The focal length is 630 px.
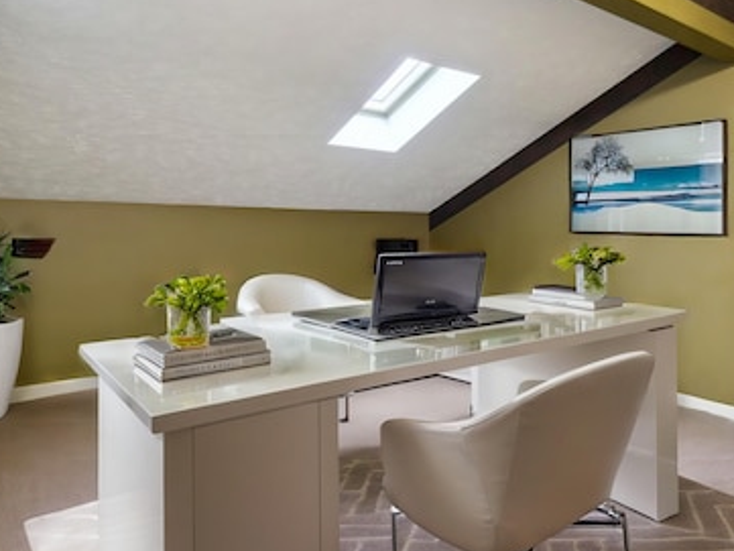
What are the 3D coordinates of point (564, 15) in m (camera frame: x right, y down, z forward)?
(1.06, -1.40, 3.16)

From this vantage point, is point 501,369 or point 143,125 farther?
point 143,125

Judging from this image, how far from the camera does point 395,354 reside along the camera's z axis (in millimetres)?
1699

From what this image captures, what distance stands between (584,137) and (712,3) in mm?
1397

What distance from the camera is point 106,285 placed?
14.8ft

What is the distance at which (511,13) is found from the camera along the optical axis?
311cm

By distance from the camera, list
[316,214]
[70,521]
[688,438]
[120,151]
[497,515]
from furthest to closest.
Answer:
[316,214] → [120,151] → [688,438] → [70,521] → [497,515]

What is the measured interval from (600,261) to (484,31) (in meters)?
1.51

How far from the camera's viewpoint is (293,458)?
1.50 m

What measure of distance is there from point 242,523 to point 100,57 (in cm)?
237

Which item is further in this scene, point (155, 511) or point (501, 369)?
point (501, 369)

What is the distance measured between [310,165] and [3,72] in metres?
1.80

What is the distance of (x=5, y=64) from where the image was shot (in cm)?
301

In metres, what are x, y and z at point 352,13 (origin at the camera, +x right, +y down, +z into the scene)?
(-0.06, -1.24, 2.93)

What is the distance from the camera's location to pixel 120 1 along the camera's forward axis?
2670mm

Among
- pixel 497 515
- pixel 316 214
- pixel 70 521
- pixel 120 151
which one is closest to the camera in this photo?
pixel 497 515

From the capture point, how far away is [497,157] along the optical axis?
4730 mm

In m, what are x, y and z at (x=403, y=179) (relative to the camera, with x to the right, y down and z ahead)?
(0.30, -0.75, 4.82)

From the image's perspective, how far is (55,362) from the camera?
173 inches

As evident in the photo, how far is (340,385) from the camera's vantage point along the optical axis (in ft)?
4.93

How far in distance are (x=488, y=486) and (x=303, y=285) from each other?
240 cm

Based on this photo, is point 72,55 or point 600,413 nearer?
point 600,413

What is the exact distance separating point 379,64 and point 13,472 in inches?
103
